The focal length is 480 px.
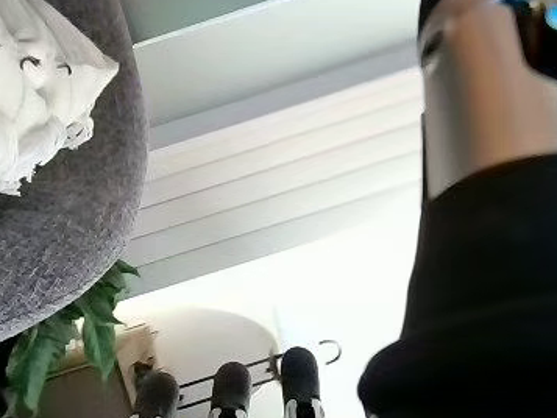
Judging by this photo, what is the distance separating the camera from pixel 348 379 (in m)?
1.662

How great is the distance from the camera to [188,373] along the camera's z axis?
1.698m

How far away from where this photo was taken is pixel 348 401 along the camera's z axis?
1.670 m

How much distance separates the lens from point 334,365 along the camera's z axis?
5.451 feet

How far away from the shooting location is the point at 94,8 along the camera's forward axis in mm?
567

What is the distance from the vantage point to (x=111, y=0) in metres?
0.580

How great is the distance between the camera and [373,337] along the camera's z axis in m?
1.650
